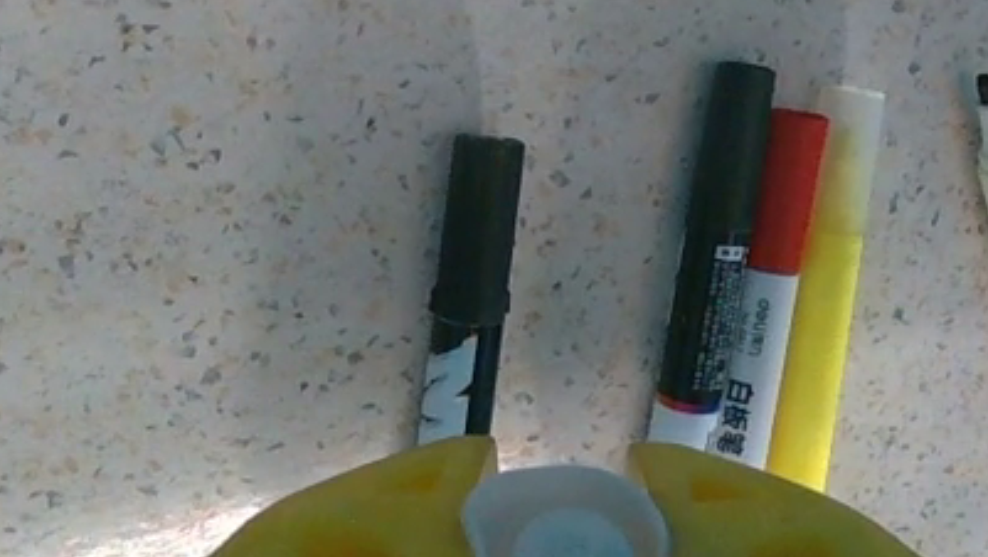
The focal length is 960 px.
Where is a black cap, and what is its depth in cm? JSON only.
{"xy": [486, 161], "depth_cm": 19.6}
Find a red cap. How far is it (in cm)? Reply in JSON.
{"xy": [797, 134], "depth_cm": 22.2}
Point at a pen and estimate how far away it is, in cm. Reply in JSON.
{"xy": [469, 301], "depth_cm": 19.7}
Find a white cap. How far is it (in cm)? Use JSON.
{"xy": [567, 540], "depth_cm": 7.0}
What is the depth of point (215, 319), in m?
0.191
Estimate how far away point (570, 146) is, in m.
0.215
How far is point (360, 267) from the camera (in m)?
0.201
